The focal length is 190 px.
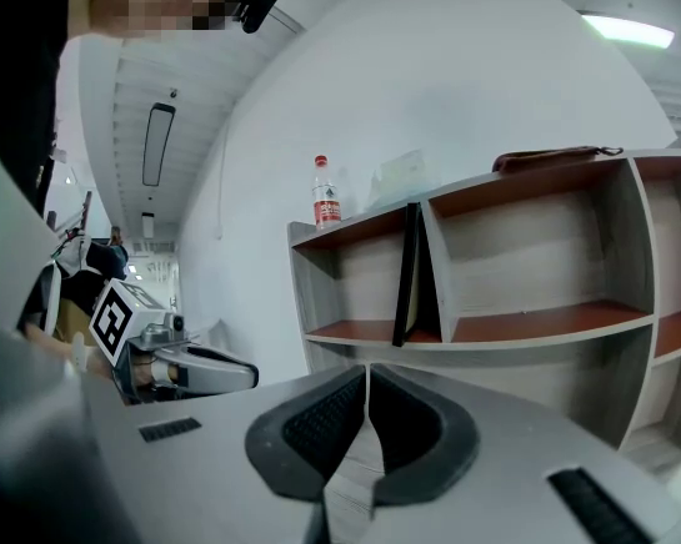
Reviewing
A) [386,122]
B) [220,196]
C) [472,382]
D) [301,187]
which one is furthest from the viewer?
[220,196]

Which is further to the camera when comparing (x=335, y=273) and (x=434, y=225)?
(x=335, y=273)

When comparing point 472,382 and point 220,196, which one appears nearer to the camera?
point 472,382

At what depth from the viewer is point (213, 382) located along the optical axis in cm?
16.0

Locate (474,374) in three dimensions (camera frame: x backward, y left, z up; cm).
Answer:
(-29.4, -26.3, -20.9)

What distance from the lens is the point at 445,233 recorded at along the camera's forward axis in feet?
1.083

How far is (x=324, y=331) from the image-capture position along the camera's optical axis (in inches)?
16.72

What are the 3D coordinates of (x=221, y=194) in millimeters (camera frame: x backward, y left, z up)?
(-1211, 858, 553)

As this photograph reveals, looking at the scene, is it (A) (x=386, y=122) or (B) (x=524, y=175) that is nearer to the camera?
(B) (x=524, y=175)

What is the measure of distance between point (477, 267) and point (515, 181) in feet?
0.552

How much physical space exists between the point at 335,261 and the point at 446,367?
37.9 cm

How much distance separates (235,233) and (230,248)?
0.352ft

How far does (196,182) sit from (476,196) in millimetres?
2865

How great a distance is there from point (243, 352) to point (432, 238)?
1.172m

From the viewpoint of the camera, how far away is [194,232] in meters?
1.852

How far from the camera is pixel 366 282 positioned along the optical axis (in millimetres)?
457

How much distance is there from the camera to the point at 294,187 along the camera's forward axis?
2.122 ft

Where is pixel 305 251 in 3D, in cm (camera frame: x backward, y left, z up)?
(-46.1, 8.6, 5.0)

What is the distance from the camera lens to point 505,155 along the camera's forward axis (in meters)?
0.154

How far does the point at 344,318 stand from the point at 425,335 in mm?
265

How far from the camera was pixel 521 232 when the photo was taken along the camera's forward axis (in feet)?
0.788

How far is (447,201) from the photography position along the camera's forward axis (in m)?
0.246

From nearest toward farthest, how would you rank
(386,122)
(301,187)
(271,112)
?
(386,122), (301,187), (271,112)
